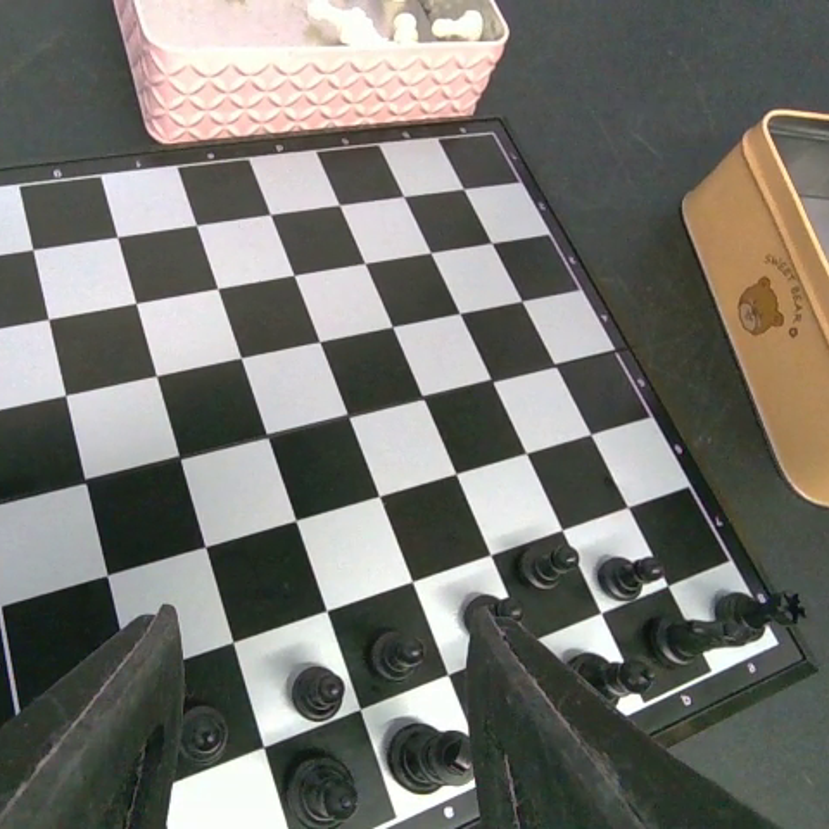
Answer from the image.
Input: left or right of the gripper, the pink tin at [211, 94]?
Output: left
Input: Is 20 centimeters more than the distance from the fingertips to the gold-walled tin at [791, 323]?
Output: no
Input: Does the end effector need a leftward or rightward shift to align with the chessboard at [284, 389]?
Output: left
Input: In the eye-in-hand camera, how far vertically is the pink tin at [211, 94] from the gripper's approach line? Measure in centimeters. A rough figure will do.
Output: 7 centimeters up
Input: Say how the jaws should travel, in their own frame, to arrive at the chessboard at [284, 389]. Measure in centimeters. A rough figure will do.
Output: 2 centimeters left, 3 centimeters down, 16 centimeters forward
